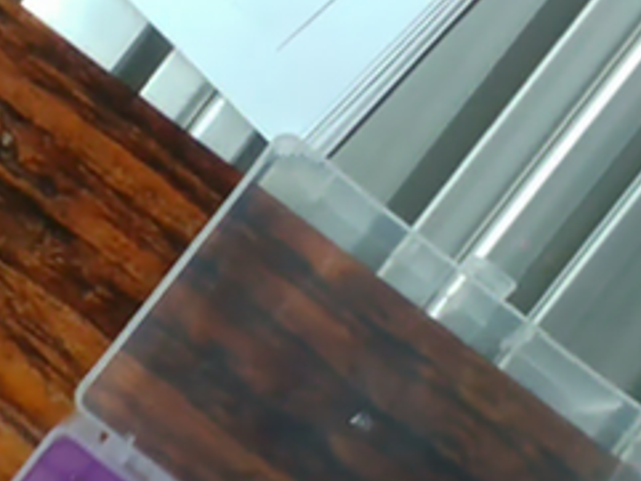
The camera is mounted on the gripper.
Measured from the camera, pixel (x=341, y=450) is 0.32 metres away.
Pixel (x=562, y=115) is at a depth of 0.33 metres.
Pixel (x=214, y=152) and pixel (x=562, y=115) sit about 0.09 metres from each other.
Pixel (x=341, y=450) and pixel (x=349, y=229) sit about 0.06 metres from each other.
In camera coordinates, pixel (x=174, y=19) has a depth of 0.32 metres.
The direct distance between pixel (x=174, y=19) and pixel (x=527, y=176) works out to 0.10 metres.
